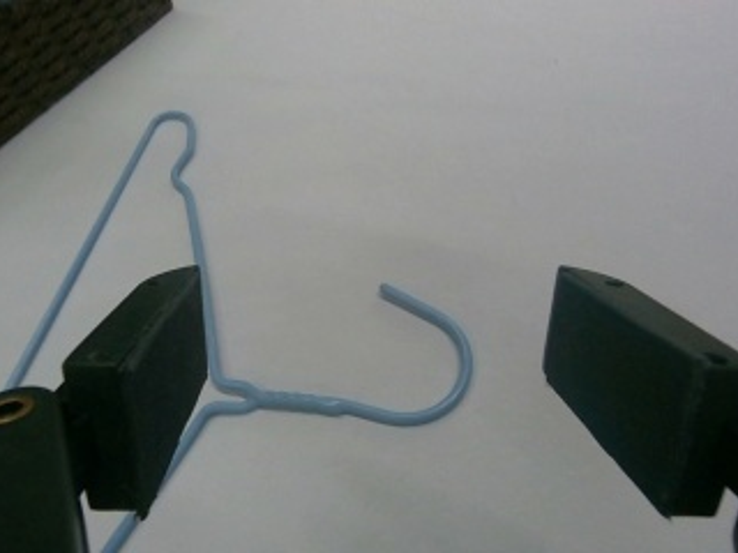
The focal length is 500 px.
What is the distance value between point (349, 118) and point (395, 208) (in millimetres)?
81

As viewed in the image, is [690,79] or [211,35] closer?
[690,79]

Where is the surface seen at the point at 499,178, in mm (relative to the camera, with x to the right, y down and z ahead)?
(63, -48, 249)

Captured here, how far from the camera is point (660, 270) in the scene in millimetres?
206

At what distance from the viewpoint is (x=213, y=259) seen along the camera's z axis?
0.799 ft

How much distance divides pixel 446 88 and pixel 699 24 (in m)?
0.147

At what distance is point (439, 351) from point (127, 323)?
0.462 feet

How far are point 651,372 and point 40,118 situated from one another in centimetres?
41.9

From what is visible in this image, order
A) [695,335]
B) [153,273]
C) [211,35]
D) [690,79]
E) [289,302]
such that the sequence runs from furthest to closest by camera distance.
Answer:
[211,35], [690,79], [153,273], [289,302], [695,335]

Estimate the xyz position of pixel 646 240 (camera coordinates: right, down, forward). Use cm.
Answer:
(11.4, -1.5, 21.6)

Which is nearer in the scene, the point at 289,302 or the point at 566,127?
the point at 289,302

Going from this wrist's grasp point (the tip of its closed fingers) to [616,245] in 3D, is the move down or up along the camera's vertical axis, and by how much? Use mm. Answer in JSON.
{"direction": "up", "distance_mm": 19}

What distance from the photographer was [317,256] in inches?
9.27

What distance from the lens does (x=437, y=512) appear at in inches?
6.43

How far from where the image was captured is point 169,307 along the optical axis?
3.18 inches

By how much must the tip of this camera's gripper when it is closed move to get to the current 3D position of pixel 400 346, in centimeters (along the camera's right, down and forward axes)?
(1.2, 2.2, 8.9)

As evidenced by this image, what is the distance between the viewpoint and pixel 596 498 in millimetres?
160

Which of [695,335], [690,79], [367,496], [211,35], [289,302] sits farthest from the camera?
[211,35]

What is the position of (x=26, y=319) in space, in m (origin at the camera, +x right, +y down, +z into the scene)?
(-0.172, 0.022, 0.238)

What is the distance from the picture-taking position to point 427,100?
0.295m

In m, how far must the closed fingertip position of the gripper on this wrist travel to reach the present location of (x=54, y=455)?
0.070

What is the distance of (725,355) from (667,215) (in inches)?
6.86

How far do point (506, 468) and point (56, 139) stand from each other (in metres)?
0.349

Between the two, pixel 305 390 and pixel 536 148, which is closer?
pixel 305 390

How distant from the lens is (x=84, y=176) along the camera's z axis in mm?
302

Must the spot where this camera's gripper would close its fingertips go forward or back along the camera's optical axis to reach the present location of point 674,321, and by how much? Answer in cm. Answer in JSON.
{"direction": "back", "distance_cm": 3.3}

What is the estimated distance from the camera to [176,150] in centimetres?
30.3
